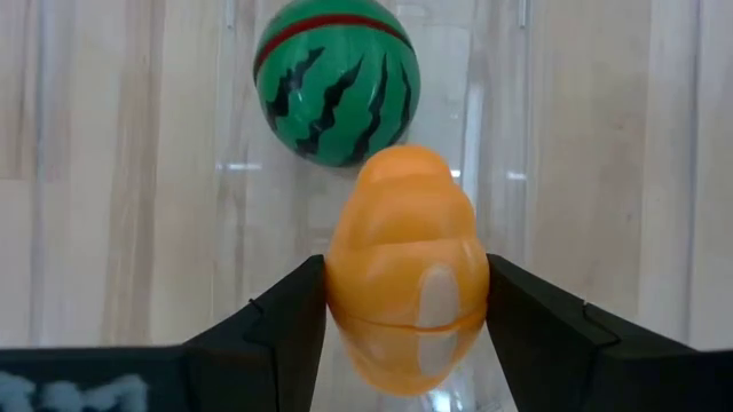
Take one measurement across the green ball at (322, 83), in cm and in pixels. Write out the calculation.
True size ≈ 5.7 cm
Edge pixels: (254, 83), (419, 83)
Size in pixels = 419 − 254 = 165 px
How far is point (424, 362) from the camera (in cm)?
8.9
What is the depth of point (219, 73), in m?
0.180
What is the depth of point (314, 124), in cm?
12.1
